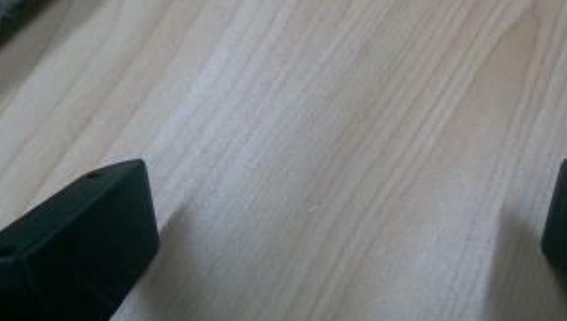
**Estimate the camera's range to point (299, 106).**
11.1 cm.

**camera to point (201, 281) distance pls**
9.3 cm.

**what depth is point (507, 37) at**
11.6 cm.

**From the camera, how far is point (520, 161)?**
9.9 cm.

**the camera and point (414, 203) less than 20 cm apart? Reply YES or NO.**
YES.

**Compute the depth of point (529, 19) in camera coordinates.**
11.9 cm.

